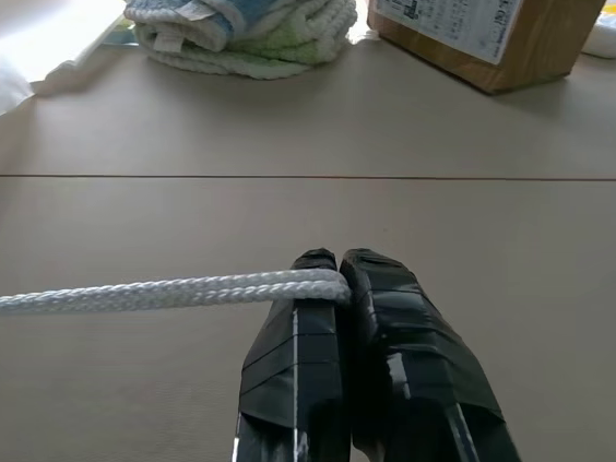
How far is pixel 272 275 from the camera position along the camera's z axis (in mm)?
70

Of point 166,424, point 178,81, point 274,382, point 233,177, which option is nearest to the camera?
point 274,382

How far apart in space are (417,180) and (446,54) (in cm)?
12.3

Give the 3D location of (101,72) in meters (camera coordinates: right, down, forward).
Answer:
(-0.127, -0.097, 0.254)

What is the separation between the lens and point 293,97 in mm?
243

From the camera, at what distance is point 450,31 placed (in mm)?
261

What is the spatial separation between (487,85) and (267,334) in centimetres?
24.3

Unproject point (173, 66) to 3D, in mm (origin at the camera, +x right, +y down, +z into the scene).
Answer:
(-86, -105, 267)

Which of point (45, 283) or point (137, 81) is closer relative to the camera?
point (45, 283)

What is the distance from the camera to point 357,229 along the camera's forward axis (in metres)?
0.17

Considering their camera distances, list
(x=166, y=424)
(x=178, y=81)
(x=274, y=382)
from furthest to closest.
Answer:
(x=178, y=81)
(x=166, y=424)
(x=274, y=382)

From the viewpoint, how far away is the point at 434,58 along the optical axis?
0.28m

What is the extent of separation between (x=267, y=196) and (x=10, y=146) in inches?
5.07

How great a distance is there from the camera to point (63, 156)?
0.19 metres

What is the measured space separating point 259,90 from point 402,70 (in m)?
0.10

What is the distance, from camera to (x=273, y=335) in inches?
2.60

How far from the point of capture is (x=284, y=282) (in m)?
0.07

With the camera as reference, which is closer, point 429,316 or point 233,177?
point 429,316

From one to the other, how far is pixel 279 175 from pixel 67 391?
0.12m

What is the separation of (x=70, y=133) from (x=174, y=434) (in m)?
0.16

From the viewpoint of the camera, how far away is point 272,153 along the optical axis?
204 millimetres

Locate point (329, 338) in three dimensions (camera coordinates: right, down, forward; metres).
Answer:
(0.003, 0.016, 0.063)
